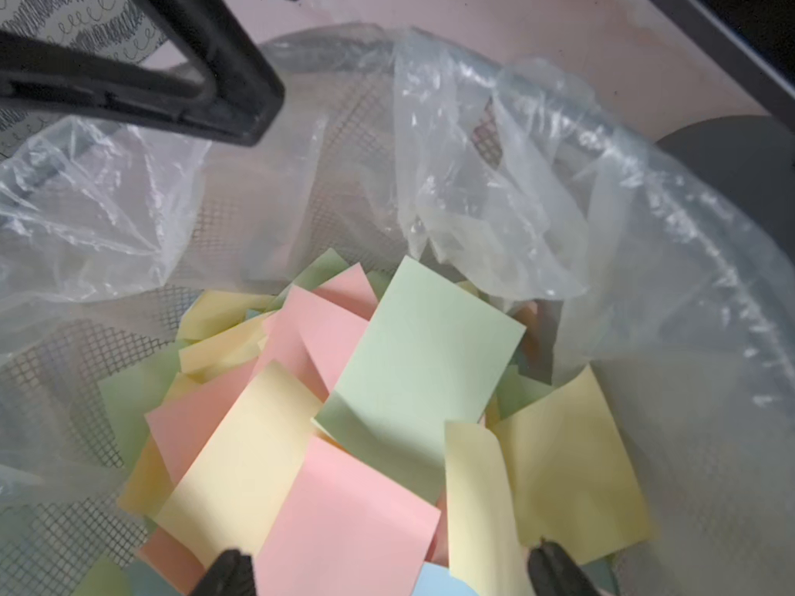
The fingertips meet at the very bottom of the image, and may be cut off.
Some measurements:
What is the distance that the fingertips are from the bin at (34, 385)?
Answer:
Around 13.3 cm.
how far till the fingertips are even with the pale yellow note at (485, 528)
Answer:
Around 5.2 cm.
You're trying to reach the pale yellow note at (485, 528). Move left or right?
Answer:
Right.
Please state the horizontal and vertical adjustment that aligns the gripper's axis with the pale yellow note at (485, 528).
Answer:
3.1 cm right, 5.2 cm down.
